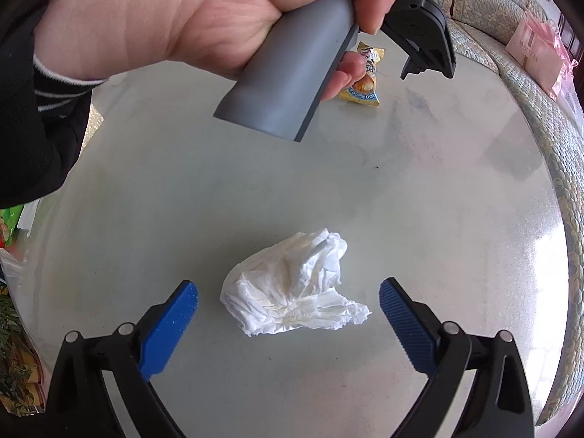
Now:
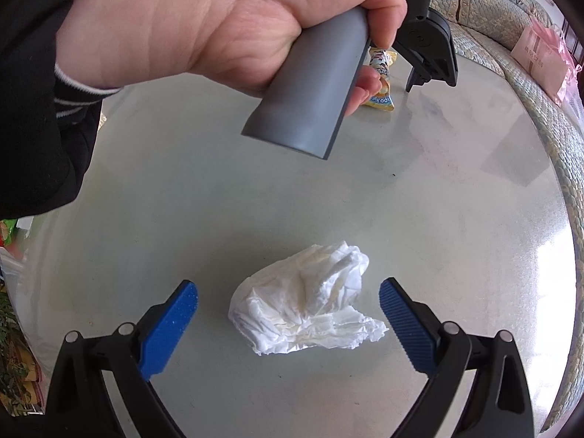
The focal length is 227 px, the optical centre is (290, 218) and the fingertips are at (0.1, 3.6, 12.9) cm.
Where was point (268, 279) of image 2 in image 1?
[257, 264]
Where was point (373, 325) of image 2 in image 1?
[356, 308]
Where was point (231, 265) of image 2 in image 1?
[225, 255]
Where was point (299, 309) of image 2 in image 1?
[284, 291]
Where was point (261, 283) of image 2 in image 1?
[250, 268]
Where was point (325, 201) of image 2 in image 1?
[312, 193]
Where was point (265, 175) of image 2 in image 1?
[256, 169]
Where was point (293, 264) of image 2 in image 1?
[280, 250]
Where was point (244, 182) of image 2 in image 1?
[237, 176]
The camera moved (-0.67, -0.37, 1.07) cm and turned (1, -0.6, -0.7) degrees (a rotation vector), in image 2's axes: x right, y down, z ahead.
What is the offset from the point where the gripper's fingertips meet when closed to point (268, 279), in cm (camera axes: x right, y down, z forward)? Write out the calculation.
Match in image 1: (257, 264)
Lens distortion: too large to triangulate
Depth ≈ 11.4 cm
Right of the camera = (x - centre x) × depth / focal length = (268 - 290) × 11.4 / 227 = -1.1 cm
Down from the camera = (y - centre y) × depth / focal length = (279 - 218) × 11.4 / 227 = 3.1 cm
Offset = (right, down, depth) - fingertips = (-1.1, 3.1, 11.4) - (0.1, 3.6, 12.9) = (-1.2, -0.5, -1.5) cm
Between the fingers? yes
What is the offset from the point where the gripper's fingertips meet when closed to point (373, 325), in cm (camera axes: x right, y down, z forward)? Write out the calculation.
Match in image 1: (356, 308)
Lens distortion: too large to triangulate
Depth ≈ 11.1 cm
Right of the camera ≈ 4.7 cm
Down from the camera ≈ 6.0 cm
Offset = (right, down, depth) - fingertips = (4.7, 6.0, 11.1) - (0.1, 3.6, 12.9) = (4.6, 2.4, -1.8) cm
Between the fingers? no
